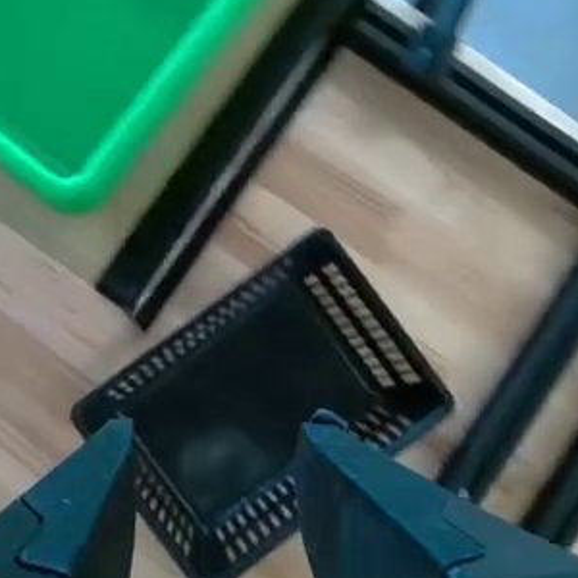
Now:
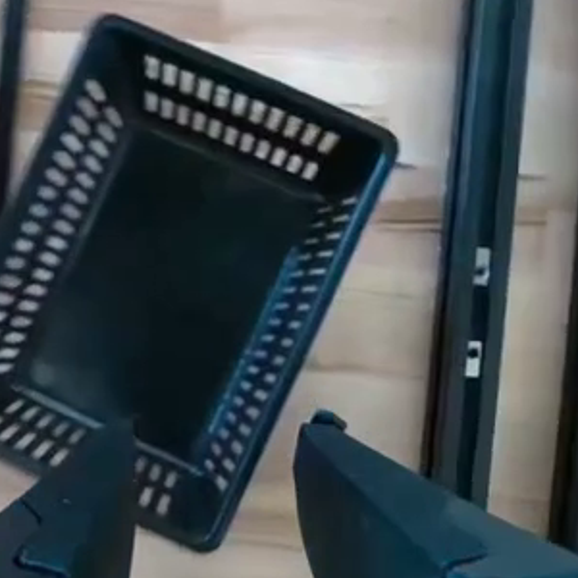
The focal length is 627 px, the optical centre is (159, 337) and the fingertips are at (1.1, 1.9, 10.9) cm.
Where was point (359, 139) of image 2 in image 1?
[432, 392]
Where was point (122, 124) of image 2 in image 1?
[283, 280]
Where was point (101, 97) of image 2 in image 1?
[287, 265]
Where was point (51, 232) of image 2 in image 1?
[205, 329]
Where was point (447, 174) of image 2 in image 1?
[469, 427]
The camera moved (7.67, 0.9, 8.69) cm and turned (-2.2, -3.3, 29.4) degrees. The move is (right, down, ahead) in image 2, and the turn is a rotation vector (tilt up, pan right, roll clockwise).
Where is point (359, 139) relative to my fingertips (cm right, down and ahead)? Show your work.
In image 1: (432, 392)
Lens distortion: small
Without the rotation = (432, 392) rotated by (2.2, 3.3, -29.4) degrees = (461, 216)
Parallax in x = 461 - 359 = 102 px
Pixels from centre = 461 - 159 = 302 px
Depth = (focal length × move right - pixels from centre × move ahead) / parallax = (627 × 7.67 - 302 × 8.69) / 102 = (4809.09 - 2624.38) / 102 = 2184.71 / 102 = 21.4 cm
Right of the camera = (x - centre x) × depth / focal length = (359 - 159) × 21.4 / 627 = 6.8 cm
Down from the camera = (y - centre y) × depth / focal length = (139 - 337) × 21.4 / 627 = -6.8 cm
Offset = (right, down, depth) - fingertips = (6.8, -6.8, 21.4) - (1.1, 1.9, 10.9) = (5.7, -8.7, 10.5) cm
Would closing now pinch that exact spot? no
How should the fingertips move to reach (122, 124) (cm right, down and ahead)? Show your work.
In image 1: (283, 280)
Lens distortion: small
Without the rotation = (283, 280) rotated by (2.2, 3.3, -29.4) degrees = (269, 192)
Parallax in x = 269 - 122 = 147 px
Pixels from centre = 269 - 159 = 110 px
Depth = (focal length × move right - pixels from centre × move ahead) / parallax = (627 × 7.67 - 110 × 8.69) / 147 = (4809.09 - 955.9) / 147 = 3853.19 / 147 = 26.2 cm
Right of the camera = (x - centre x) × depth / focal length = (122 - 159) × 26.2 / 627 = -1.5 cm
Down from the camera = (y - centre y) × depth / focal length = (124 - 337) × 26.2 / 627 = -8.9 cm
Offset = (right, down, depth) - fingertips = (-1.5, -8.9, 26.2) - (1.1, 1.9, 10.9) = (-2.6, -10.8, 15.3) cm
Would closing now pinch that exact spot? no
